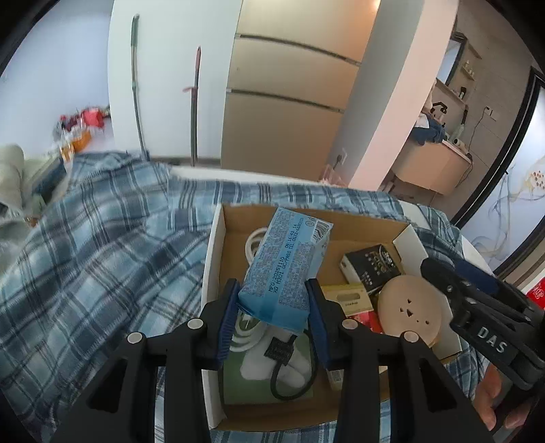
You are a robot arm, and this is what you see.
Q: Which way must the camera pan, right or left, for the plaid shirt at x=112, y=260 to leave the frame without ever passing the middle?
A: right
Q: In standard image coordinates, is the x value of the plaid shirt at x=112, y=260 greater than half the image width?
A: no
